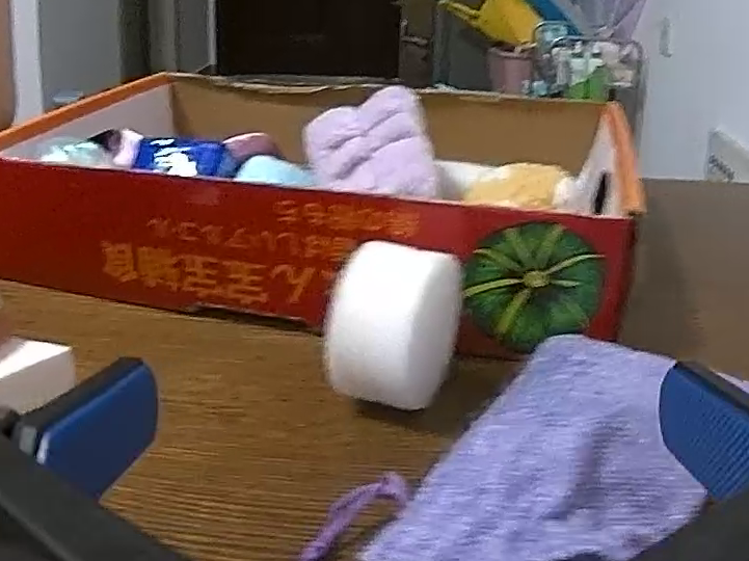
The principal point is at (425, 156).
Operator: where is the purple pouch relative to the camera? answer as x, y, z in inches, using x right, y forward, z up.
Robot: (1.6, 8.2, -3.3)
Operator: Give the 3D coordinates of the white foam roll relative to the camera origin, in inches, with the axis convention x right, y forward, z up.
Robot: (-0.2, 10.1, -1.8)
